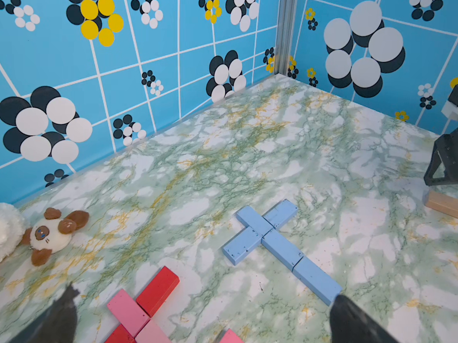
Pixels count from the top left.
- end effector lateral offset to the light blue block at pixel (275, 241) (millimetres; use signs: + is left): -124
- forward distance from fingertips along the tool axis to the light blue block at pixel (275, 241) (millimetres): 257
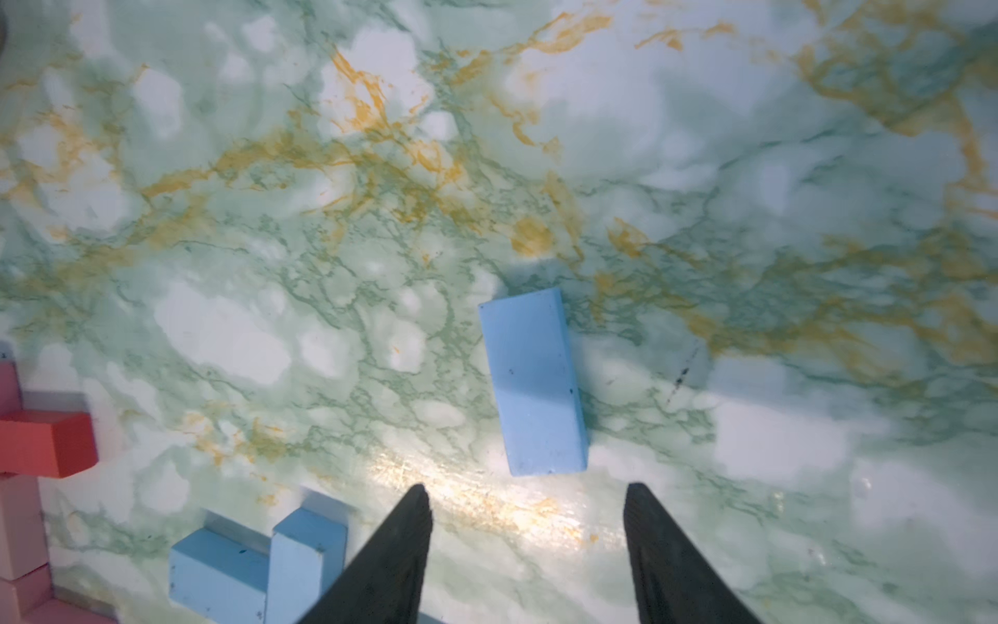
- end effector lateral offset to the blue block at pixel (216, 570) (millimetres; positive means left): 148
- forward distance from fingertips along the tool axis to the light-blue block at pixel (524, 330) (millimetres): 40
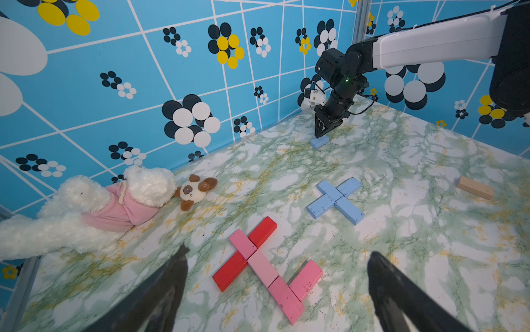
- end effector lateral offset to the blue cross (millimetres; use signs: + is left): -146
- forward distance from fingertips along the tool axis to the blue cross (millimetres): 296
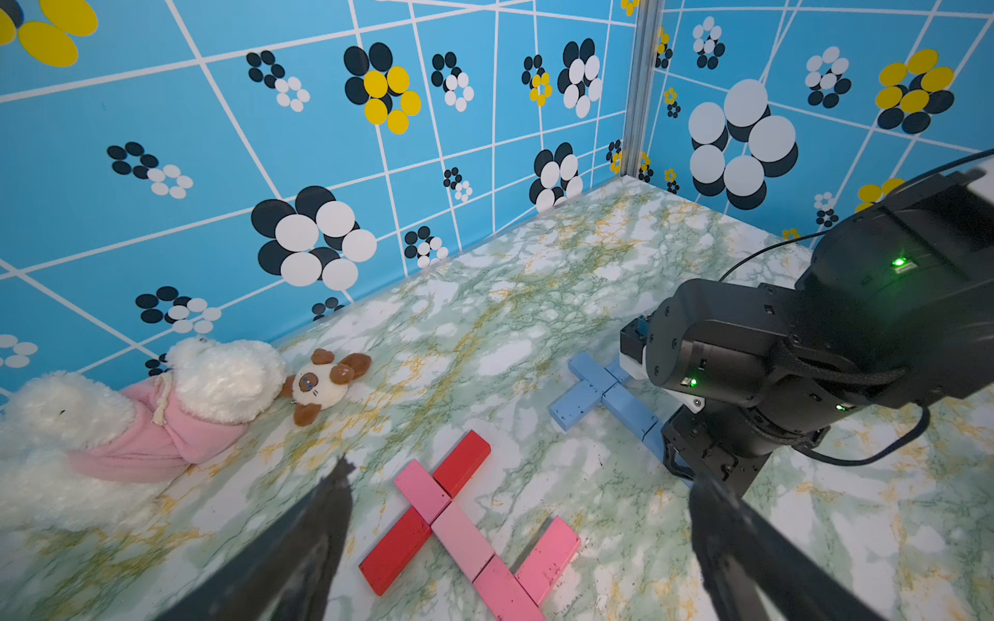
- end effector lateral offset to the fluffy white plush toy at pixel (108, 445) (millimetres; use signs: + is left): 359
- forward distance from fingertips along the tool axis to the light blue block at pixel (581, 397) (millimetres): 262
